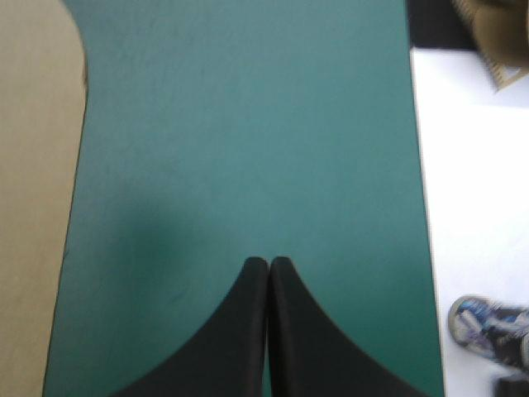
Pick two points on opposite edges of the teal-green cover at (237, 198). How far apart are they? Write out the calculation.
Real size ≈ 31.2 cm
Opposite edges: (73, 198), (422, 198)
Apparent size = 422 − 73 = 349 px
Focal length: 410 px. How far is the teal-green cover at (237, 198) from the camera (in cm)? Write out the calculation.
Depth = focal length × real size ÷ apparent size = 410 × 31.2 ÷ 349 = 36.7 cm
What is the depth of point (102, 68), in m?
0.327
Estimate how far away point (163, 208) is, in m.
0.327
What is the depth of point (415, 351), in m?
0.383
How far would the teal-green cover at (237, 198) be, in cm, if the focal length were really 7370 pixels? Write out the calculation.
Depth = focal length × real size ÷ apparent size = 7370 × 31.2 ÷ 349 = 658.9 cm
